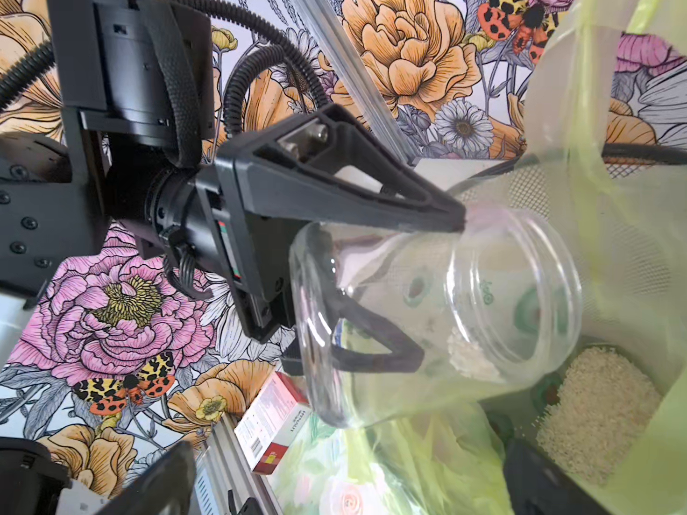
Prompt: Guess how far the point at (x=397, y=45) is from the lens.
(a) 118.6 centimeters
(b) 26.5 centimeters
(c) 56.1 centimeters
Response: c

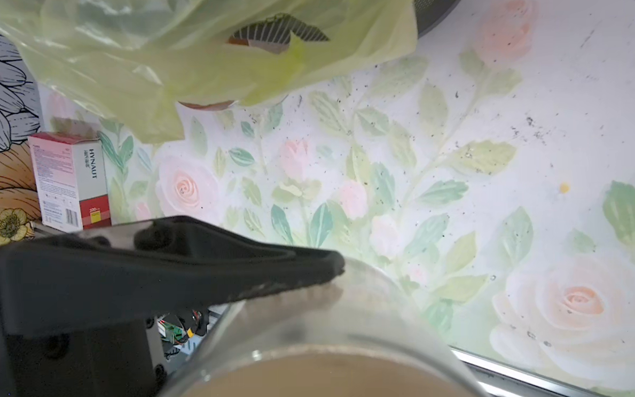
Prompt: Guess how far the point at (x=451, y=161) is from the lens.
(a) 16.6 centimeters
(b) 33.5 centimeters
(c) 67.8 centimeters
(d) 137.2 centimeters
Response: b

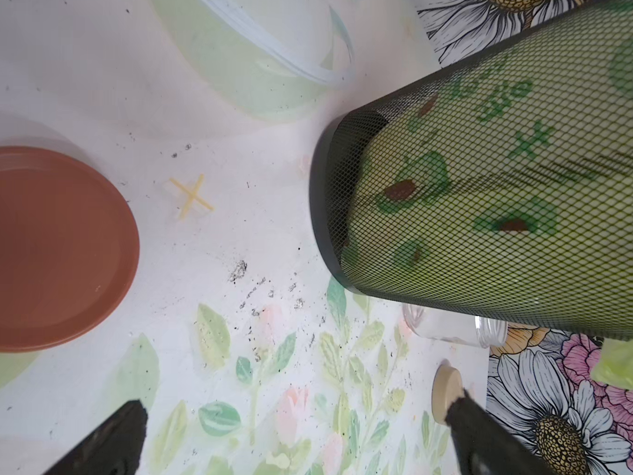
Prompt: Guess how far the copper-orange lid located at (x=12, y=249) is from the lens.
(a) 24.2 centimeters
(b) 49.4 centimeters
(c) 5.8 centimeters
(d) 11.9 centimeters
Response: d

